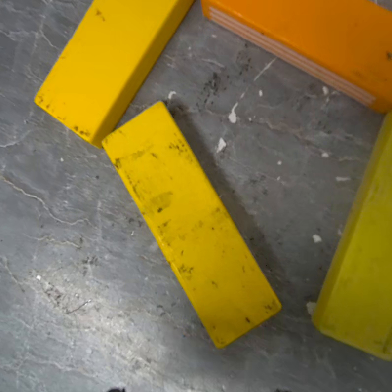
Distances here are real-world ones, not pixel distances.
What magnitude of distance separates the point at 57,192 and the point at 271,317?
0.350 ft

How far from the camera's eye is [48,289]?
147 millimetres

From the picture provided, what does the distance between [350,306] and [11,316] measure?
14.4 centimetres

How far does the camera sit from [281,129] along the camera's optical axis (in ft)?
0.467

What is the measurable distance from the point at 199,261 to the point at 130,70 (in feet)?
0.251

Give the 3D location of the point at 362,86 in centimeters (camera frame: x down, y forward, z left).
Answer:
(-3.9, 12.9, -6.4)

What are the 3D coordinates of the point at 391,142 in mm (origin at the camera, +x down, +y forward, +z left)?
(-19, 125, -74)

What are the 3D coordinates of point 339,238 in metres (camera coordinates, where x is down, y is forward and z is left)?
(0.017, 0.137, -0.060)

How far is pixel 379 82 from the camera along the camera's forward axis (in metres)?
0.127

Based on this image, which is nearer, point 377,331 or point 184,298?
point 377,331

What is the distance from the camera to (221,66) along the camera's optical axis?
14.7 centimetres

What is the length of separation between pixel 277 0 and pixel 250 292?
10.7cm

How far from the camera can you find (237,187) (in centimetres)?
14.3

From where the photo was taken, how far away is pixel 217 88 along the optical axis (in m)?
0.147

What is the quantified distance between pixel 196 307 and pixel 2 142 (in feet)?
0.364

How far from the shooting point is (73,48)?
13.9 cm

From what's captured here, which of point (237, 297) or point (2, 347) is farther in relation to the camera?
point (2, 347)

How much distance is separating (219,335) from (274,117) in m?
0.087

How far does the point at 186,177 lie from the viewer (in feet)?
0.433

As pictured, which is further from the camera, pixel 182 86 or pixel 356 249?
pixel 182 86

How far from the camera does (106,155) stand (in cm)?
15.0
